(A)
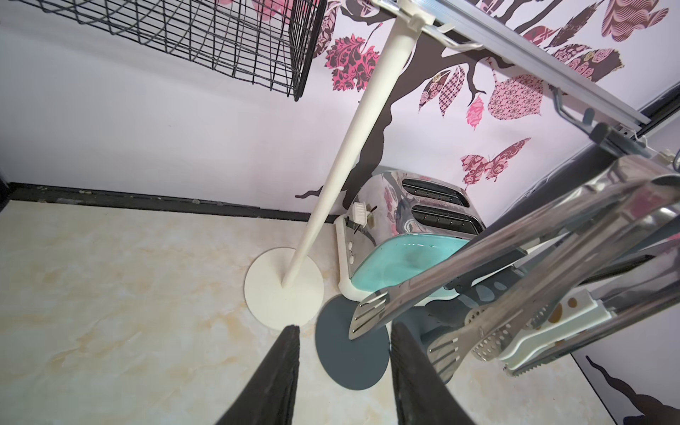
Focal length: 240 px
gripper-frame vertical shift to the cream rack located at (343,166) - 14 millimeters up
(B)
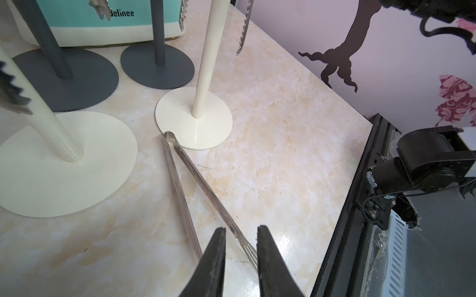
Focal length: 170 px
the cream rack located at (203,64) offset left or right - 50 millimeters to the left
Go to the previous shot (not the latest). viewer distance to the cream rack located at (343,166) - 231 millimeters
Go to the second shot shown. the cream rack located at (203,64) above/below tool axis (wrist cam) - 74 millimeters up
